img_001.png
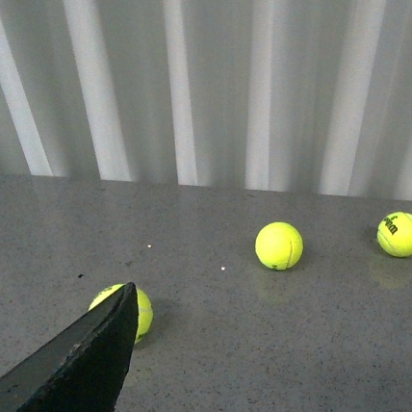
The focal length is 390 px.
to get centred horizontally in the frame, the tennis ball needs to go left.
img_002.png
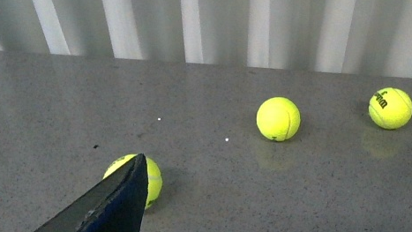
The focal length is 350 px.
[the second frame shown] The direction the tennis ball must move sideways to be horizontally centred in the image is left.
